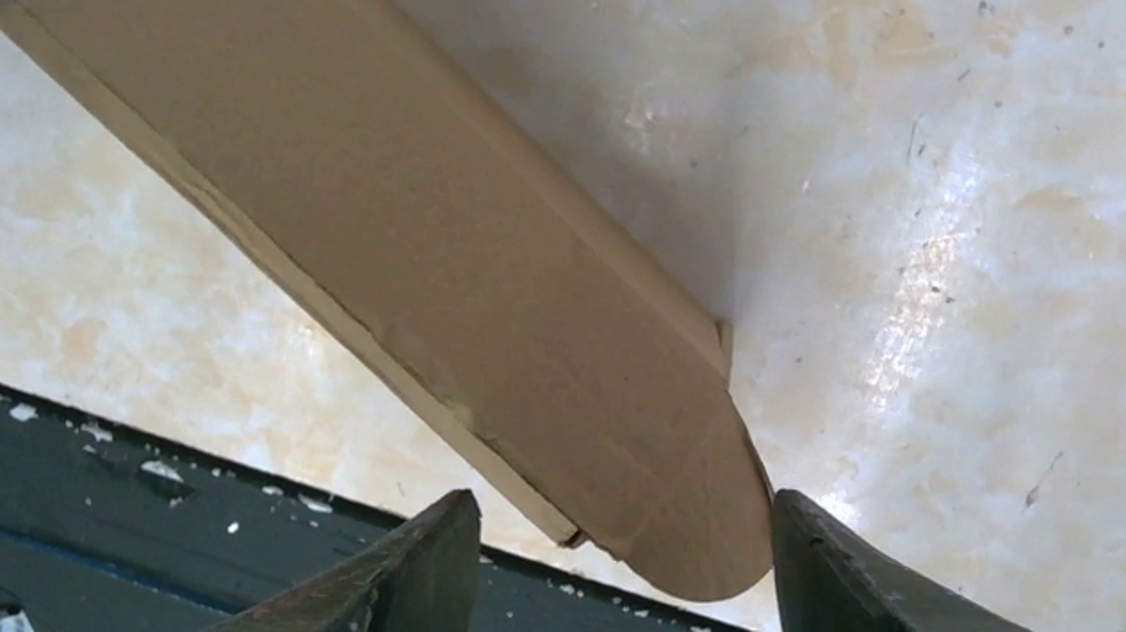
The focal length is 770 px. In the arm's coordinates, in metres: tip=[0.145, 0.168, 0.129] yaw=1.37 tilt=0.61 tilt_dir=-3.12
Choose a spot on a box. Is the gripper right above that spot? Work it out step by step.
Box: at (424, 230)
Spot straight below the gripper: (627, 494)
Offset right in the image ≈ -0.040 m
Offset up in the image ≈ 0.050 m
Image right, in the arm's axes = (cos(yaw), sin(yaw)) = (cos(1.37), sin(1.37)) = (0.199, 0.980)
Image up, in the arm's axes = (-sin(yaw), cos(yaw)) = (-0.980, 0.199)
Move = offset right × image right + offset up × image up = -0.040 × (0.199, 0.980) + 0.050 × (-0.980, 0.199) = (-0.057, -0.029) m
Goal = tip + move = (0.145, 0.168) + (-0.057, -0.029) = (0.088, 0.139) m
Distance to move = √((-0.057)² + (-0.029)²) = 0.064 m
Lined up (within 0.02 m)? 0.064 ≥ 0.02, so no
